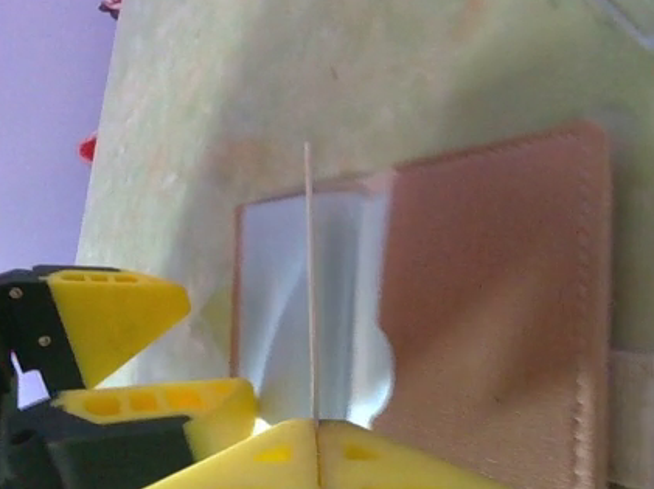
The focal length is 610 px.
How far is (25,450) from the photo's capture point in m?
0.156

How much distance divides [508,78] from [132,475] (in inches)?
5.58

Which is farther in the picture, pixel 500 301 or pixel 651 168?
pixel 500 301

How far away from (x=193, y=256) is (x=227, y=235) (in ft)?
0.143

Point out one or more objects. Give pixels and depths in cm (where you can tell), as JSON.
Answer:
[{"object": "open holder", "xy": [490, 291], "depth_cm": 13.2}, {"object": "thin credit card", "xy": [311, 291]}]

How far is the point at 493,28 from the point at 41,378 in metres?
0.250

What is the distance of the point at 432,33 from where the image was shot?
16.6 centimetres

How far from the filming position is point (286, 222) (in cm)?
21.2

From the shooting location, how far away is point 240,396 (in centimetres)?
19.6

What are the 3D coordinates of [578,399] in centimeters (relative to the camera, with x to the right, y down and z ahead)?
(4.5, 2.8, 11.2)

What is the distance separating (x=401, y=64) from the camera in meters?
0.176

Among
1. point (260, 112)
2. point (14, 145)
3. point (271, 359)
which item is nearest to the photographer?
point (271, 359)

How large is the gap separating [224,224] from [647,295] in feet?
0.660

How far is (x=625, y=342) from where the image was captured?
0.109 meters

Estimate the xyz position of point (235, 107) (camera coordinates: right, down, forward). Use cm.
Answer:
(-4.4, -6.6, 28.7)

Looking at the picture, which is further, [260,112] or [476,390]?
[260,112]

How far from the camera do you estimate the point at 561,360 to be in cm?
11.5

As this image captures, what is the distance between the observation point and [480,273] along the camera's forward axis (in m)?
0.135
